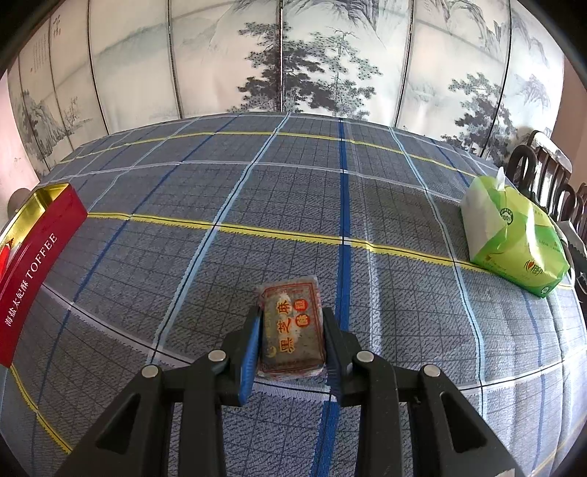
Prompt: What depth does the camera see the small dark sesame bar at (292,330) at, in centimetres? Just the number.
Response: 10.0

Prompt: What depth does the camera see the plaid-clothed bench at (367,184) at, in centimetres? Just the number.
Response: 22.4

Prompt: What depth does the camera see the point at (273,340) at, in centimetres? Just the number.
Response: 9.8

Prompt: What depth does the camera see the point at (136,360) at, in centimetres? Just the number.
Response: 10.4

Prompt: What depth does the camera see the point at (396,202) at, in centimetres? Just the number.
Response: 20.5

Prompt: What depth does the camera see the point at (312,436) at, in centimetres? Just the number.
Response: 8.4

